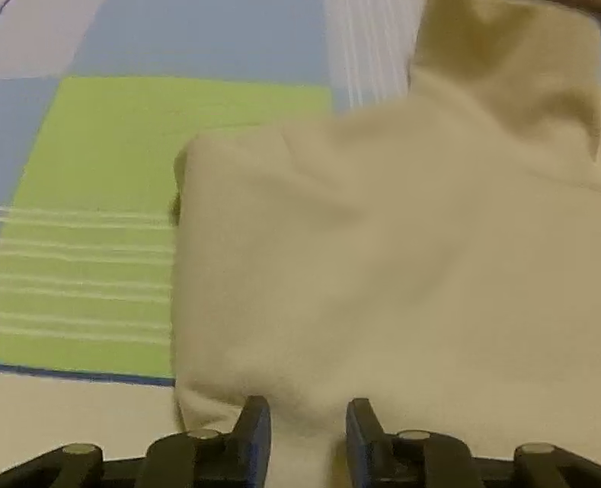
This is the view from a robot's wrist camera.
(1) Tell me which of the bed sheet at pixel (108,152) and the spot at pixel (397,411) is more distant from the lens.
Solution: the bed sheet at pixel (108,152)
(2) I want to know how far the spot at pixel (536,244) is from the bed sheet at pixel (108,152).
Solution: 8.1 in
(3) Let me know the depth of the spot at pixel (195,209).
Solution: 8.5 in
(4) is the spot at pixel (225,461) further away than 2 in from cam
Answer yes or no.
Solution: yes
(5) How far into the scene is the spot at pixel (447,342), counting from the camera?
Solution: 8.3 in
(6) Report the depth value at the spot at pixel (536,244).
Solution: 10.0 in
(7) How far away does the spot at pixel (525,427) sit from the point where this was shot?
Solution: 7.3 in
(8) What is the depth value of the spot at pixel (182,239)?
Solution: 8.3 in
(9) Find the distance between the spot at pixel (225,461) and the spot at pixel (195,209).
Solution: 5.2 in
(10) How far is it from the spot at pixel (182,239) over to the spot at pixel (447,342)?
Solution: 4.3 in
